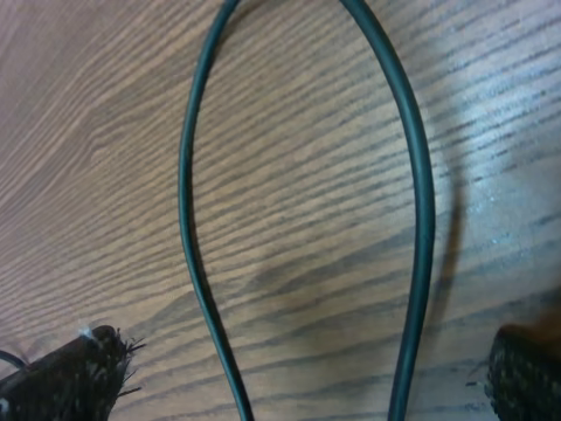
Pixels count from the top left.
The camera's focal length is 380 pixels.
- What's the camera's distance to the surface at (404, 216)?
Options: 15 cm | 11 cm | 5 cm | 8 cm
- 11 cm
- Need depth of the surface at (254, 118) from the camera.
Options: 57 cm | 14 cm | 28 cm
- 14 cm
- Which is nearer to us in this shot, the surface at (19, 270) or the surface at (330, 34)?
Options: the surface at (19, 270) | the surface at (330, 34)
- the surface at (330, 34)
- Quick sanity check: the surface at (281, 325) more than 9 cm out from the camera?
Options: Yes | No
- Yes
